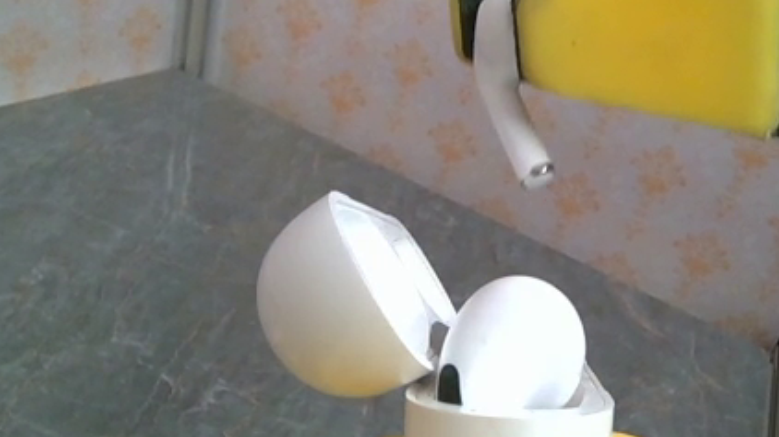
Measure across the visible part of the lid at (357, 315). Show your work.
Physical span: about 2.0 cm
Edge pixels: (296, 218), (401, 386)
Apparent span = sqrt((401 - 296)^2 + (386 - 218)^2) = 198 px
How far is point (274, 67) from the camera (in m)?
0.836
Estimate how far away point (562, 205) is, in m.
0.758
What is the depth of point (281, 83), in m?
0.840
